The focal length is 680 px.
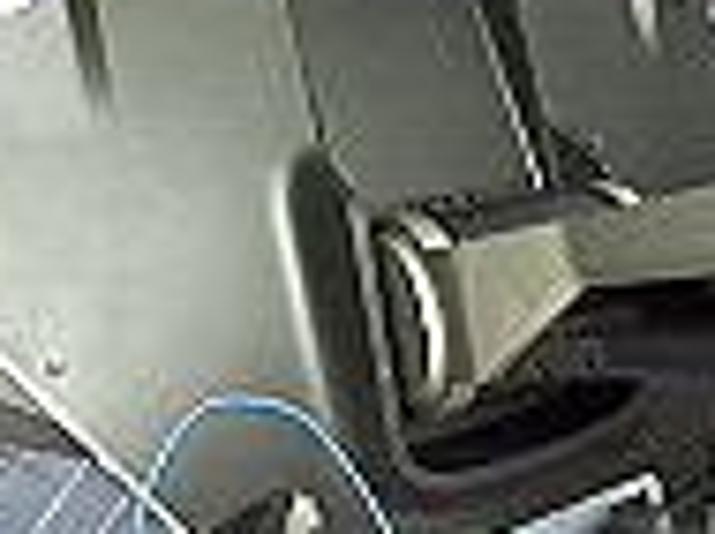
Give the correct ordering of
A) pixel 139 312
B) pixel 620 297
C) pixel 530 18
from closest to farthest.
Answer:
pixel 620 297 < pixel 139 312 < pixel 530 18

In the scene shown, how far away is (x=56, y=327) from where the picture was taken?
37.8 centimetres

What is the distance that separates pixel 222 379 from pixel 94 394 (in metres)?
0.07

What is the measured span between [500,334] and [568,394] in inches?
8.50

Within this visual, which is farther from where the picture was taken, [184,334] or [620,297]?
[184,334]

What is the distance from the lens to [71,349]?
37.9 cm

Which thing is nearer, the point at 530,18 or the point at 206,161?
the point at 206,161

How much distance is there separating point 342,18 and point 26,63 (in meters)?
0.23

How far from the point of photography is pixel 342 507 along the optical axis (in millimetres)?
417

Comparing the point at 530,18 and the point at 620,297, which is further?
the point at 530,18

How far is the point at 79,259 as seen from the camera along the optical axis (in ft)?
1.27

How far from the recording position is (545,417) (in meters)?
0.49

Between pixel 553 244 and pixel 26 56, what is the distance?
1.034 feet

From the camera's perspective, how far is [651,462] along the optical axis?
0.50 meters

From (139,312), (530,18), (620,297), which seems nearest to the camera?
(620,297)

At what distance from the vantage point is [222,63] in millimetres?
440

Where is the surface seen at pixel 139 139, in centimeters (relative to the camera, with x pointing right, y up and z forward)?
(-13.1, 7.7, 41.1)

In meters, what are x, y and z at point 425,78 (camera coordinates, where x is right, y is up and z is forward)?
(0.054, 0.150, 0.534)

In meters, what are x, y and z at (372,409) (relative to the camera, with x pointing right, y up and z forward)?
(0.009, -0.086, 0.408)

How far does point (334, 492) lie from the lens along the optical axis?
0.42 metres

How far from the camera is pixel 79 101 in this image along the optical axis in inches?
15.86

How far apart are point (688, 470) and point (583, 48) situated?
0.35 meters

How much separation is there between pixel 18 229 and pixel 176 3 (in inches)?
6.86
